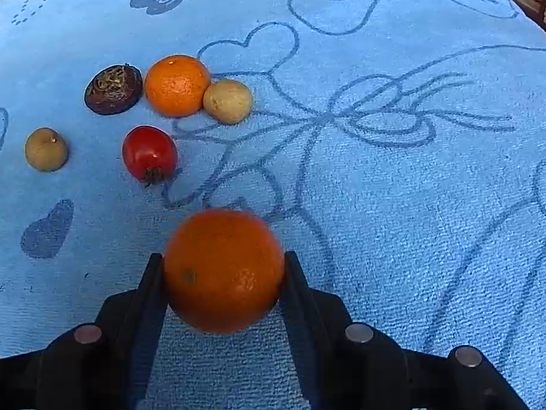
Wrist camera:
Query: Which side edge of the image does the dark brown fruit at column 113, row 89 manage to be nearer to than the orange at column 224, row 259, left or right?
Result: Left
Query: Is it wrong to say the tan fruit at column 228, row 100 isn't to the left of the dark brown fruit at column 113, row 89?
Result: No
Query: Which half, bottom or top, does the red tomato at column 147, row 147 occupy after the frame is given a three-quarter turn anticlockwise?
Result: Top
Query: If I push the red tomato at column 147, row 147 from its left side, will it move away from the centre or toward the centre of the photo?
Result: Toward the centre
